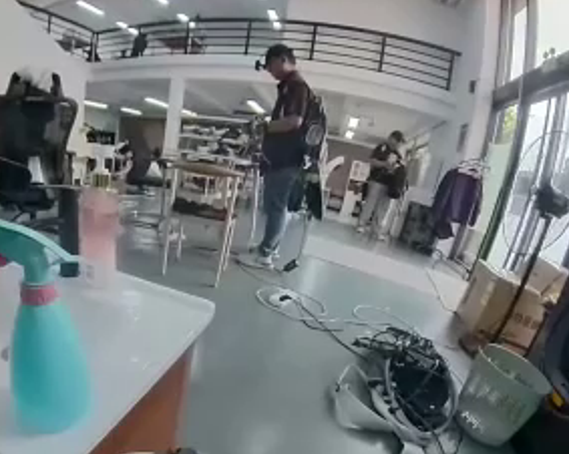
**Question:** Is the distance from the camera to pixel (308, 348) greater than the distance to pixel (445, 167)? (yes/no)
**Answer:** No

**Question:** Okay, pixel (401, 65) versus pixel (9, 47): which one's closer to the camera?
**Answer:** pixel (9, 47)

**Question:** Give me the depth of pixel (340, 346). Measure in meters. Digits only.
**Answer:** 1.54

